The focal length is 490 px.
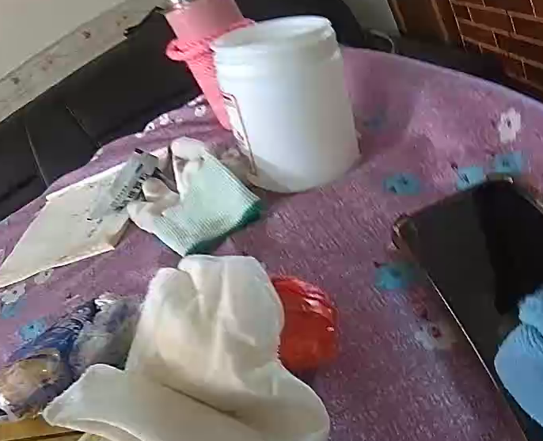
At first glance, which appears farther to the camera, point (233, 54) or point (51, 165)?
point (51, 165)

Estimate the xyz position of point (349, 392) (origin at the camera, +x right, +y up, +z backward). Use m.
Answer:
(0.033, -0.068, -0.186)

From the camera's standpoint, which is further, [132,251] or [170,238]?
[132,251]

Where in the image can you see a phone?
(482, 254)

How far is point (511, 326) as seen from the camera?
174 mm

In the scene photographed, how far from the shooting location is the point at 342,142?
326 mm

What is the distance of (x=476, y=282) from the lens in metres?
0.20

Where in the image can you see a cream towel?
(213, 373)

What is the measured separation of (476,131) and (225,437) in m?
0.23

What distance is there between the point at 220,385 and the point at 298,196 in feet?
0.59

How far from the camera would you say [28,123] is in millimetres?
1414

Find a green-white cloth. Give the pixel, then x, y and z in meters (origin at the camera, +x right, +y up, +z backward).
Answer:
[205,199], at (-0.044, 0.015, -0.327)

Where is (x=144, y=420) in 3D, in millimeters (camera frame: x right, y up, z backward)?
(-44, -70, -156)

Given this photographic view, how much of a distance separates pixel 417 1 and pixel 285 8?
1.318 feet

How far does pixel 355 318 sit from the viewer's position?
0.22 m

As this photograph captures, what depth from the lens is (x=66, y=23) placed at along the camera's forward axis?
1.48 metres

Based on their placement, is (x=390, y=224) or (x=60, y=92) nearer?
(x=390, y=224)

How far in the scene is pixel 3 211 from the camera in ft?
4.62

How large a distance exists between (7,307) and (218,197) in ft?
0.78

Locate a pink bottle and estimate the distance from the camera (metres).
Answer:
[197, 17], 0.445 metres

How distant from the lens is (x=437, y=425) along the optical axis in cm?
15.8

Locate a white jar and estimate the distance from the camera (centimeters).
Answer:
(284, 96), 29.9 centimeters
